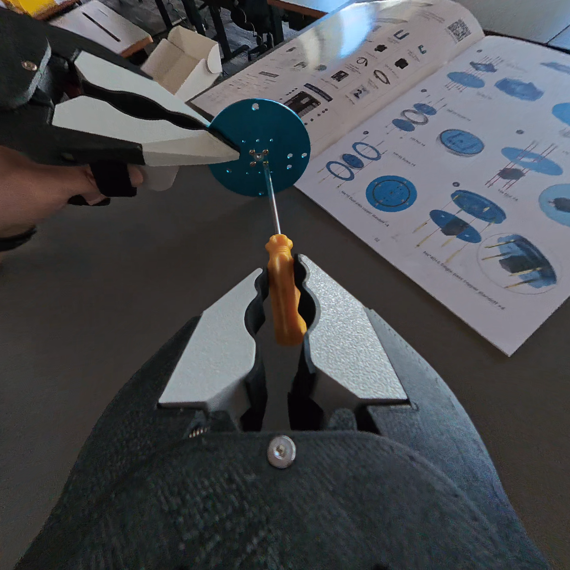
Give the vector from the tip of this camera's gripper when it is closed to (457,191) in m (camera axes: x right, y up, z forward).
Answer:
(0.138, 0.061, 0.036)

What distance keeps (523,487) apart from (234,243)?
225 millimetres

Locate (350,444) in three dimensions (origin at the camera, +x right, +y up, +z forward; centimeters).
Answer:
(1.4, -3.4, 5.1)

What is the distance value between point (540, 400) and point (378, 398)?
0.13 metres

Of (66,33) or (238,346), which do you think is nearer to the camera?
(238,346)

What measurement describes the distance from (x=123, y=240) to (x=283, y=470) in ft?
0.82

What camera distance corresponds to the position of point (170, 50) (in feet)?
3.44

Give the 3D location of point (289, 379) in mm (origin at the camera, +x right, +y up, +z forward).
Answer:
(3, -61, 154)

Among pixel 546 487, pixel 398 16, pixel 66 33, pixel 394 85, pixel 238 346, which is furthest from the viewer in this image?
pixel 398 16

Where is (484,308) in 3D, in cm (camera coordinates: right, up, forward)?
(12.6, -1.5, 15.1)

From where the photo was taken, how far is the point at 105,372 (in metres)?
0.18

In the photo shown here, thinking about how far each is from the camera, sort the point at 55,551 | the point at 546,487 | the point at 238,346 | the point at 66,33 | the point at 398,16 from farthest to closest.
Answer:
1. the point at 398,16
2. the point at 66,33
3. the point at 546,487
4. the point at 238,346
5. the point at 55,551

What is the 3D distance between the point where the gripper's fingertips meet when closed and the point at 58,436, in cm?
19.2

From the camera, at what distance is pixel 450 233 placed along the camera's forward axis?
0.577 ft

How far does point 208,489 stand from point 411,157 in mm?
257

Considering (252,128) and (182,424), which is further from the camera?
(252,128)

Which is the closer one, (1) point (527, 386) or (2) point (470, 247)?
(1) point (527, 386)

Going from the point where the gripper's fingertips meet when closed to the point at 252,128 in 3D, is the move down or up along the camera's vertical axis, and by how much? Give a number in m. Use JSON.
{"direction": "up", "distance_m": 0.094}

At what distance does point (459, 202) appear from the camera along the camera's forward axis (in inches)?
7.28

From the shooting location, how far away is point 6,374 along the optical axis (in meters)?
0.19

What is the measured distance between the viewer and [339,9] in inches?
13.61

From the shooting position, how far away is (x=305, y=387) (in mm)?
149

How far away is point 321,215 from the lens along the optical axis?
0.663 ft

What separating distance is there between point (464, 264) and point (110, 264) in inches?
11.38

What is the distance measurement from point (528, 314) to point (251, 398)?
6.88 inches

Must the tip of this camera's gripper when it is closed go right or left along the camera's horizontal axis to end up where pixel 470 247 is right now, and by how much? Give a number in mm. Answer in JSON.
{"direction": "right", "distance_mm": 133}

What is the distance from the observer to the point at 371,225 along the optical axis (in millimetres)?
190
